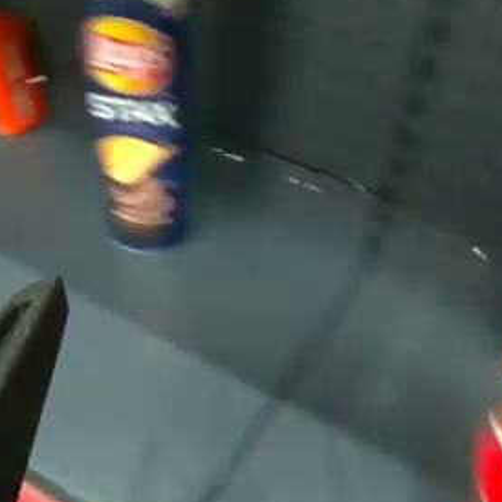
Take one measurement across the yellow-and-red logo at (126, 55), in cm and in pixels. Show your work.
Physical size ≈ 5.1 cm
Edges: (87, 55), (173, 55)
Apparent size = 173 - 87 = 86 px
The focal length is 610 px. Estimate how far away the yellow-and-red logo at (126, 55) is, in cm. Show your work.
Distance = focal length · physical size / apparent size = 610 · 5.1 / 86 = 36.2 cm
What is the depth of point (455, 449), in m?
0.387
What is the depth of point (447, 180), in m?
0.437
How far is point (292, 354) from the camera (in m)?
0.426
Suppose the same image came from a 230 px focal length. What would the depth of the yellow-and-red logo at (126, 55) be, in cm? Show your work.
Distance = focal length · physical size / apparent size = 230 · 5.1 / 86 = 13.6 cm
